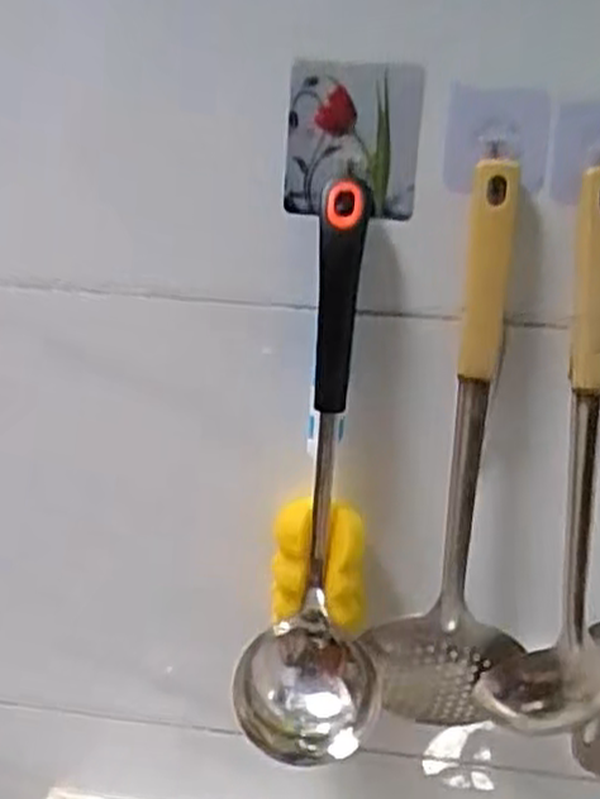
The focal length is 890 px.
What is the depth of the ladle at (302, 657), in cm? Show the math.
Edge pixels: (327, 188), (327, 762)
Actual size parallel to the image plane ≈ 32.9 cm
Apparent size = 762 - 188 = 574 px
Depth = focal length * actual size / apparent size = 890 * 32.9 / 574 = 51.0 cm
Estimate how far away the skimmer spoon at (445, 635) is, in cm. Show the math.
Edge pixels: (517, 162), (387, 712)
Actual size parallel to the image plane ≈ 33.9 cm
Apparent size = sqrt((517 - 387)^2 + (712 - 162)^2) = 565 px
Depth = focal length * actual size / apparent size = 890 * 33.9 / 565 = 53.4 cm
